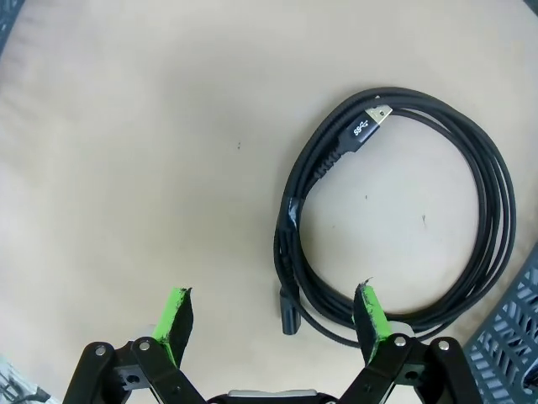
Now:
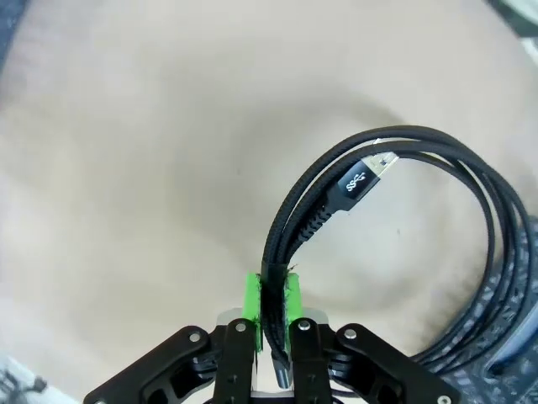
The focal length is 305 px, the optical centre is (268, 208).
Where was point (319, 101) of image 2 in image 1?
[329, 68]
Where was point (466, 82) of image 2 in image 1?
[486, 51]
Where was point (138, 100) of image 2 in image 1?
[131, 73]
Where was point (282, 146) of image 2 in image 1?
[289, 118]
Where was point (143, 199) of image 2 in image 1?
[135, 182]
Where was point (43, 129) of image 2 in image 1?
[36, 110]
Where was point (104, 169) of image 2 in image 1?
[95, 149]
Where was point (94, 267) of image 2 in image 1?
[84, 259]
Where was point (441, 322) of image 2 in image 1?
[470, 326]
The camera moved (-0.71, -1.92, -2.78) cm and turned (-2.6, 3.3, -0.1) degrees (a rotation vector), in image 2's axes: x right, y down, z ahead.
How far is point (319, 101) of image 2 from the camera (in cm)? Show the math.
In image 1: (329, 68)
Lens distortion: too large to triangulate
Depth by eye ≈ 18.8 cm
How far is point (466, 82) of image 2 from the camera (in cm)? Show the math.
In image 1: (486, 51)
Lens distortion: too large to triangulate
Depth by eye ≈ 18.2 cm
